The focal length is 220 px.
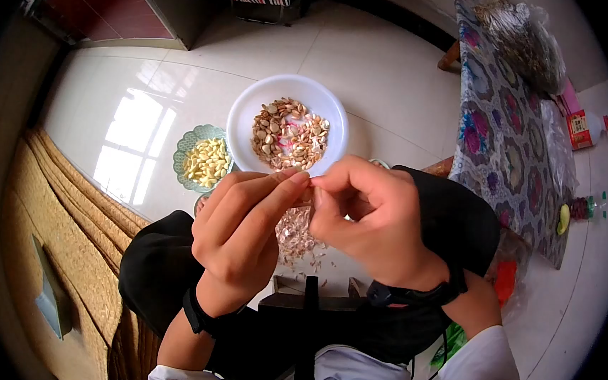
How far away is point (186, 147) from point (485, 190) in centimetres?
79.3

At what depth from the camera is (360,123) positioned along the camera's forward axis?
0.688 meters

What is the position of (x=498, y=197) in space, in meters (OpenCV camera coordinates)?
(0.379, 0.015, 0.296)

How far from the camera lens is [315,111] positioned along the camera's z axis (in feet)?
2.133

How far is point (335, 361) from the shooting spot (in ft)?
0.870

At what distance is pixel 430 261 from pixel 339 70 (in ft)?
2.449

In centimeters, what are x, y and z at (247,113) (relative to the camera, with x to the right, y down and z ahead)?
(-17.0, -23.3, 62.2)

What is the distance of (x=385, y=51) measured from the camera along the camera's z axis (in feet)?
2.292

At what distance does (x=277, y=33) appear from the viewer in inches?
26.79

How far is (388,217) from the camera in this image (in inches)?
4.62

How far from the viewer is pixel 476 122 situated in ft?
0.979

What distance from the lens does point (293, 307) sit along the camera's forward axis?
1.345ft

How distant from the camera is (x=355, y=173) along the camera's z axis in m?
0.126

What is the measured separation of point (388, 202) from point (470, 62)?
465 mm

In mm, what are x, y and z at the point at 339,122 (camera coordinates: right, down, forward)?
(104, -195, 605)

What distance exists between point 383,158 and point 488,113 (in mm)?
387

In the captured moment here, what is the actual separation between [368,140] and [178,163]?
61.7 centimetres
